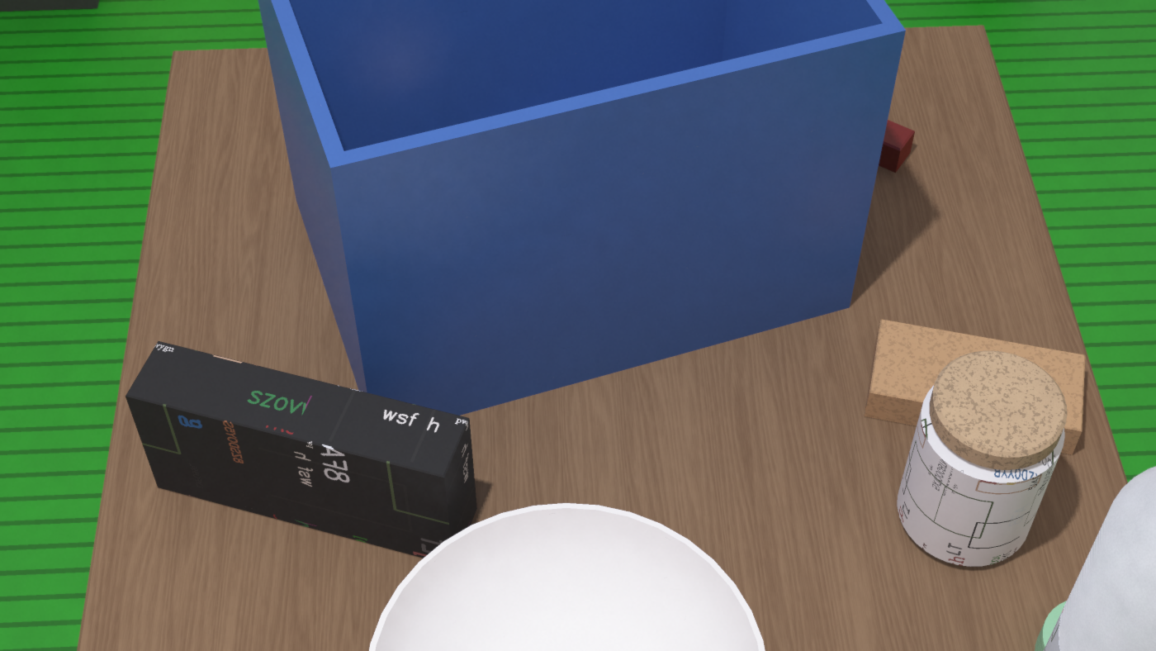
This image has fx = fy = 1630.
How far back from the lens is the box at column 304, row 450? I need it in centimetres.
From where the picture was taken, the box at column 304, row 450 is about 83.7cm away.
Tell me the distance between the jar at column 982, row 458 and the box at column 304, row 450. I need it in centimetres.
A string stretched from the jar at column 982, row 458 to the box at column 304, row 450 would measure 34.2cm.
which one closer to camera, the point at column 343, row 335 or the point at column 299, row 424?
Between the point at column 343, row 335 and the point at column 299, row 424, the one that comes first in depth is the point at column 299, row 424.
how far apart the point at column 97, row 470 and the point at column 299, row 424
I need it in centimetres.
In the real scene, the point at column 97, row 470 and the point at column 299, row 424 are separated by 96.9cm, point to point.
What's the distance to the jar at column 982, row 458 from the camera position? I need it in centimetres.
From the lens, the jar at column 982, row 458 is about 80.8cm away.
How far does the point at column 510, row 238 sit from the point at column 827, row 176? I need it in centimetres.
distance from the point at column 827, row 176 to the point at column 510, row 238 is roughly 18.3cm
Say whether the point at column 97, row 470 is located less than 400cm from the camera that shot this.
Yes
